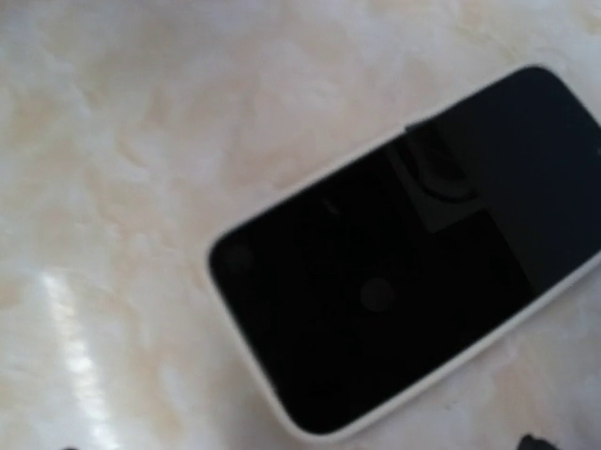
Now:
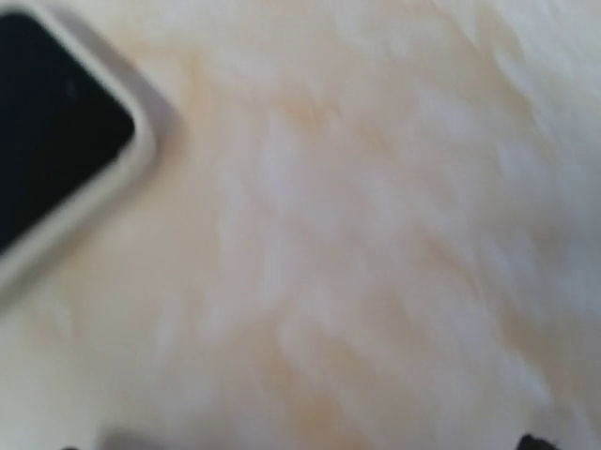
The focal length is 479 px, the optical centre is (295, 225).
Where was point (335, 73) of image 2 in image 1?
out of view
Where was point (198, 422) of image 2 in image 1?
out of view
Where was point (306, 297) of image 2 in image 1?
out of view
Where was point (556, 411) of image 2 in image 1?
out of view
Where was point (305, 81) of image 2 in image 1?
out of view
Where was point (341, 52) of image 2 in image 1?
out of view
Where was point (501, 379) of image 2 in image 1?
out of view
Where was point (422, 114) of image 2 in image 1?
out of view
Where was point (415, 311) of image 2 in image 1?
out of view
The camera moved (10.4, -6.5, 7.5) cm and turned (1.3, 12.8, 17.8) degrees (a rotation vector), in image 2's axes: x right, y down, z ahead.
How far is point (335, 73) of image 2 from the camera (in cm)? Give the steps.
Match in image 1: out of view, so can't triangulate
Depth ≈ 13.4 cm
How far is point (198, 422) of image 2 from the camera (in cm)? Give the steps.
Match in image 1: out of view, so can't triangulate
Depth ≈ 10.2 cm
